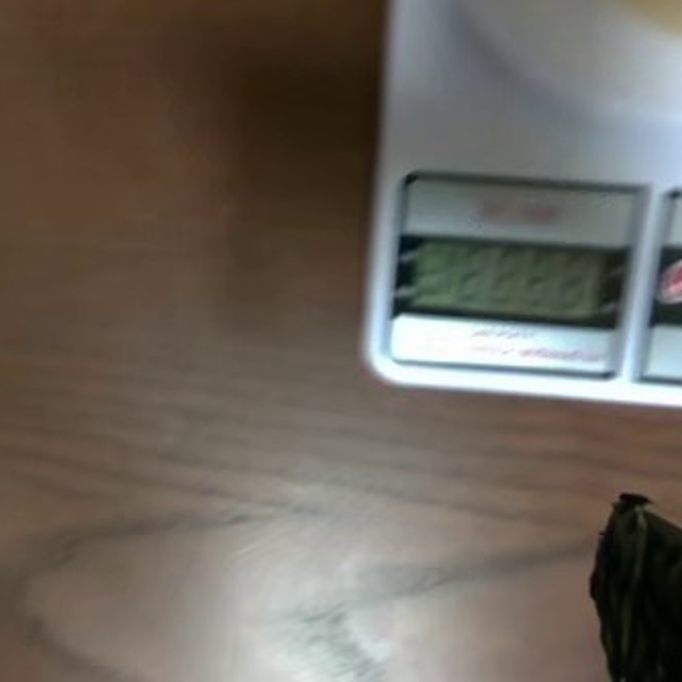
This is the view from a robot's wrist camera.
The distance from the fingertips to the scale at pixel column 652, row 239 is 146 millimetres.
From the hand's current position, the display at pixel column 499, row 280 is to the right.
